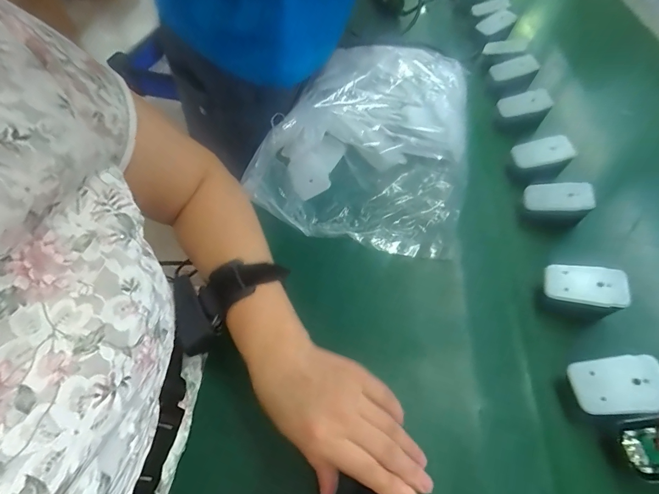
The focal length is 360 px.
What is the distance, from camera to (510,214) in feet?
1.43

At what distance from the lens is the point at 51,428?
151 millimetres

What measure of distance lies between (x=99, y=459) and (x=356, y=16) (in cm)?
104.4

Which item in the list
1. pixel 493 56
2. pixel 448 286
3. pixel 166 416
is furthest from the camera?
pixel 493 56

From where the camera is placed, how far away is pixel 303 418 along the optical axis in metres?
0.25

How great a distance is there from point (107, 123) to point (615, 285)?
0.44 m

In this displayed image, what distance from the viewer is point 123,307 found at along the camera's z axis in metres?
0.18

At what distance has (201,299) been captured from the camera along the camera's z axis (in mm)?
311

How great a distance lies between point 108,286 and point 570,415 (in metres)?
0.37

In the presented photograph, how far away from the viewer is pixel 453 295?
37.8 centimetres

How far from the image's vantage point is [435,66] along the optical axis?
49.6cm

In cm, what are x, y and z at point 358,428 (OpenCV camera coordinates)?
(2.1, 12.7, 25.1)

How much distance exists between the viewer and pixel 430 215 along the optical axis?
16.60 inches

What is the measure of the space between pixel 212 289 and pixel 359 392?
0.15m

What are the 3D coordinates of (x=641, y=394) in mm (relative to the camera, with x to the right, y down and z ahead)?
(248, 118, 284)

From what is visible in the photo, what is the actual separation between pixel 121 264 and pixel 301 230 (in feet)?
0.79

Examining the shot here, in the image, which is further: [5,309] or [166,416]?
[166,416]

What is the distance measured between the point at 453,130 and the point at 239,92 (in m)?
0.29

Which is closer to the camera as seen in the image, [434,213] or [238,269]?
[238,269]

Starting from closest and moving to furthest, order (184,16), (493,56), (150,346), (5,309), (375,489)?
(5,309)
(150,346)
(375,489)
(184,16)
(493,56)

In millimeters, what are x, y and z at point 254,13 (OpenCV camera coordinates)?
(-83, -258, 395)

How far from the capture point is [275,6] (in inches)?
15.02

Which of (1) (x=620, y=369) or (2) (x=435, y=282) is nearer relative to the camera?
(1) (x=620, y=369)
